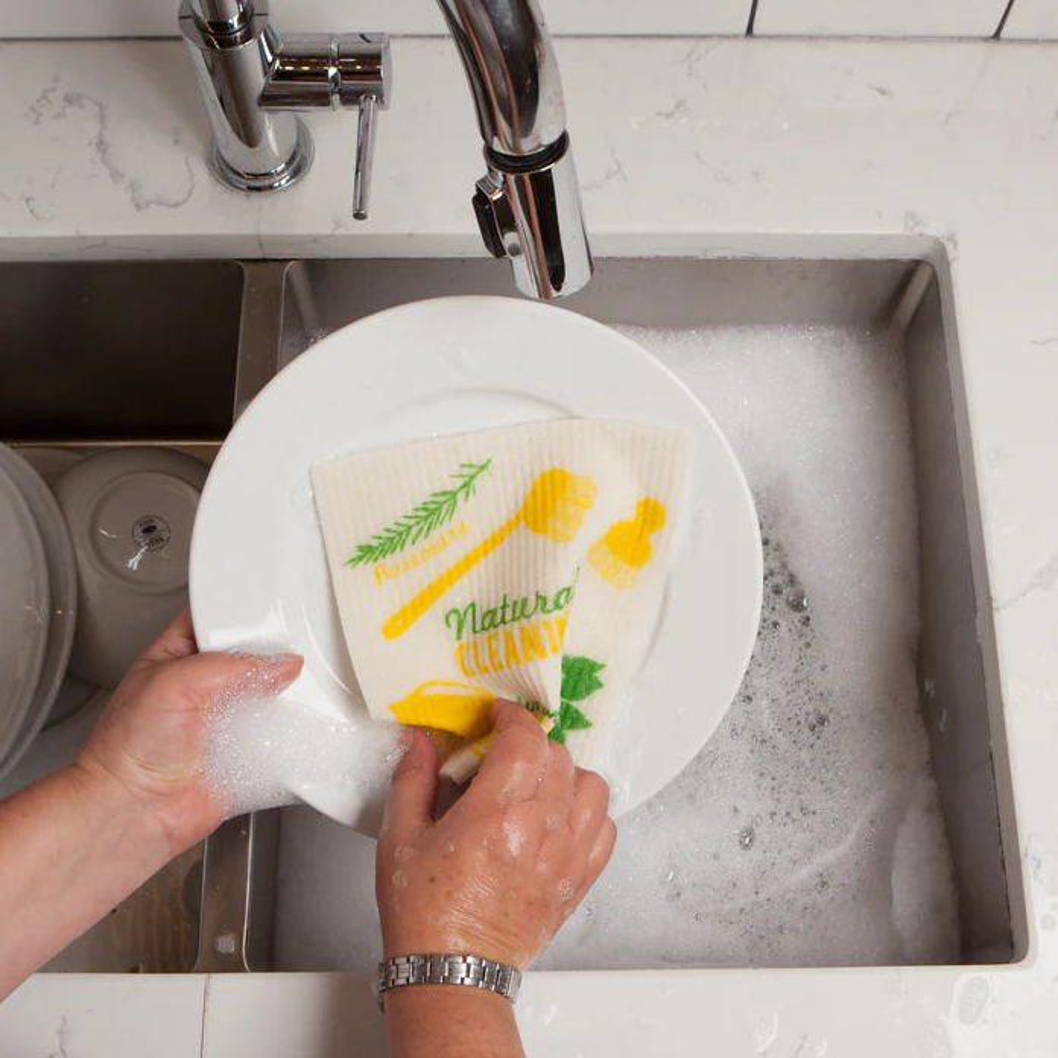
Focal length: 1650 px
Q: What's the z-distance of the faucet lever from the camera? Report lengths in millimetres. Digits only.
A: 807
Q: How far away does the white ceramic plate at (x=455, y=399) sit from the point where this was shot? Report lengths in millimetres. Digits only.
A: 831
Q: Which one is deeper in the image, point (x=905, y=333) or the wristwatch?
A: point (x=905, y=333)
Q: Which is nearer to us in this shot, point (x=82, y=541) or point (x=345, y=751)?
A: point (x=345, y=751)
